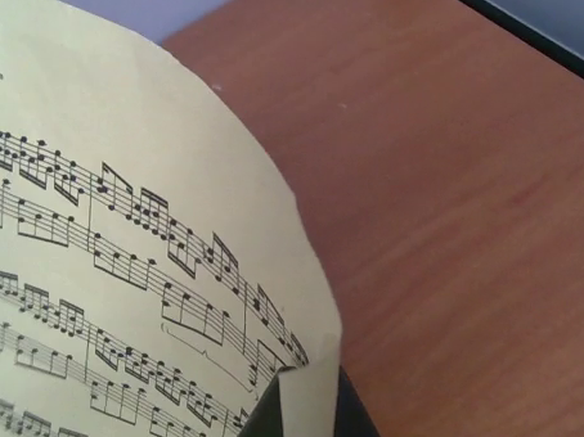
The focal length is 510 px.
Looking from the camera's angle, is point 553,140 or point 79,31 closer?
point 79,31

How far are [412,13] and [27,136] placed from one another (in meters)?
0.37

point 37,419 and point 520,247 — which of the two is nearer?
point 37,419

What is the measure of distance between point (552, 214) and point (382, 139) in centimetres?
12.4

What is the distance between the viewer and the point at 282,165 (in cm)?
37.4

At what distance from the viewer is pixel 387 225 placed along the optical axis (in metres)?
0.31

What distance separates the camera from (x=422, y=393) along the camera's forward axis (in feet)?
0.82

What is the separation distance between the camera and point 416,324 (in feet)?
0.89

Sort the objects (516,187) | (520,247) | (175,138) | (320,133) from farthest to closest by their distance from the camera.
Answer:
(320,133), (516,187), (520,247), (175,138)

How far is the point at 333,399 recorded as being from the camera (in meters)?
0.08

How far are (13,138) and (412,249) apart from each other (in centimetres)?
22.0

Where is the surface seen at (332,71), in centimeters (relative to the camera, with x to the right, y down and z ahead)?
(3.4, -12.2, 41.5)

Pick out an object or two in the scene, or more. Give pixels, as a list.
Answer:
- yellow page [89,266]

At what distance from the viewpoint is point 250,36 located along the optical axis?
48.7 centimetres

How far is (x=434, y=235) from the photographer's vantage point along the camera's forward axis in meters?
0.30

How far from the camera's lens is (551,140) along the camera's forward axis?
307 mm

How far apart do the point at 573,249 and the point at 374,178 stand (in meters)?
0.13

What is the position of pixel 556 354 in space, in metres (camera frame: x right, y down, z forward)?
(0.128, 0.066, 0.239)
